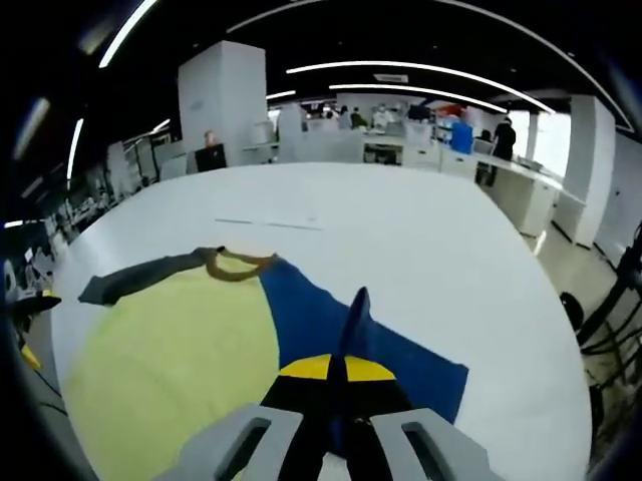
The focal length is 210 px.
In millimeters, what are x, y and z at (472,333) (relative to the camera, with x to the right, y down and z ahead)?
(156, 84, 189)

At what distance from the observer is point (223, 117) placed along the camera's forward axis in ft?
7.21

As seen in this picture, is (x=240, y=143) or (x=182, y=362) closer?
(x=182, y=362)

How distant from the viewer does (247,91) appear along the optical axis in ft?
7.83

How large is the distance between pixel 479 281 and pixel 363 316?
0.741 ft

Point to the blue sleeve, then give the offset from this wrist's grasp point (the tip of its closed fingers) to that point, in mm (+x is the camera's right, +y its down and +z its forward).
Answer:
[331,326], offset (-12, 15, 84)

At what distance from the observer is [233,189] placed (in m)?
0.65

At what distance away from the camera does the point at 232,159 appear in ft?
8.40

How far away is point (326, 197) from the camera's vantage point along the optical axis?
0.52 m

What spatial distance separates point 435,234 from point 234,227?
401 millimetres

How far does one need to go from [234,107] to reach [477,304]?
11.273 ft

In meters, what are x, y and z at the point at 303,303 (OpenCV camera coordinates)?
(-0.032, 0.052, 0.238)

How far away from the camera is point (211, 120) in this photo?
2237 millimetres

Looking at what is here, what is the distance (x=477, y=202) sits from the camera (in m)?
0.47

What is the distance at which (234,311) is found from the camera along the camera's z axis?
8.89 inches

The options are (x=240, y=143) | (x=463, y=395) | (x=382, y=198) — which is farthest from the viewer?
(x=240, y=143)

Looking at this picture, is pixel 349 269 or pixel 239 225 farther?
pixel 239 225

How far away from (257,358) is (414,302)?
0.600 ft
